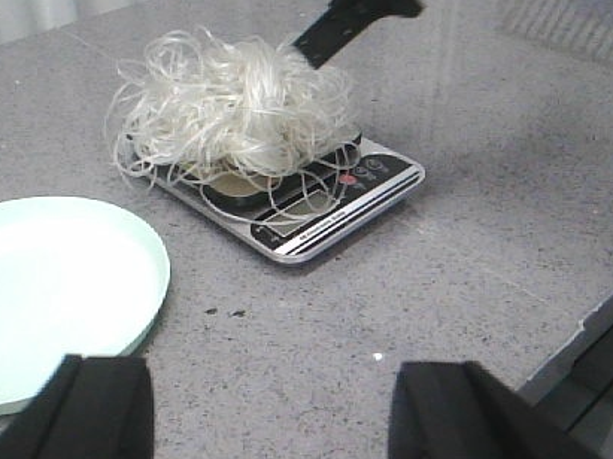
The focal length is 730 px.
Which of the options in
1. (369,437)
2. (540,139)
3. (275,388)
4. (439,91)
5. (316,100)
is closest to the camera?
(369,437)

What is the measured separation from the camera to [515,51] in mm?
744

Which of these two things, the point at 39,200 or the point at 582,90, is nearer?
the point at 39,200

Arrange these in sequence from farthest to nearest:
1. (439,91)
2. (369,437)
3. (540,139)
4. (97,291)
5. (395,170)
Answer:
(439,91), (540,139), (395,170), (97,291), (369,437)

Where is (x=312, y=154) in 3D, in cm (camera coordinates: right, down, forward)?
(0.4, -5.2, 50.8)

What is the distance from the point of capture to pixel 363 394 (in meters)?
0.393

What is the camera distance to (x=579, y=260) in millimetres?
485

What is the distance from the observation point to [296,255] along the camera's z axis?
0.455 meters

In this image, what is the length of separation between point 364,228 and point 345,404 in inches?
6.14

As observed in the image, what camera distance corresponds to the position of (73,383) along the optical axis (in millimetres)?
101

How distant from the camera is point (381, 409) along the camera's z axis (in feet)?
1.267

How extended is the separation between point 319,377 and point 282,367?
22 mm

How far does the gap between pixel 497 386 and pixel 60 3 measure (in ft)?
2.635

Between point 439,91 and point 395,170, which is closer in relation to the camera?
point 395,170

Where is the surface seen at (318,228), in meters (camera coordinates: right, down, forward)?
(0.008, 0.000, 0.475)

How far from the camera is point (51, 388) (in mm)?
100

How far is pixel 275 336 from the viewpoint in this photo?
428 millimetres

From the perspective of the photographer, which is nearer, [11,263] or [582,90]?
[11,263]

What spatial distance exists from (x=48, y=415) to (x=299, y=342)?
1.097 feet

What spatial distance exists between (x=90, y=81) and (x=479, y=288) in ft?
1.419

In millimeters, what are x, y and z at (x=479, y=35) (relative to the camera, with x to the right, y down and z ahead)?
(180, -203, 778)

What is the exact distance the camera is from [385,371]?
40.7 cm

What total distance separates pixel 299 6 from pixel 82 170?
387 millimetres
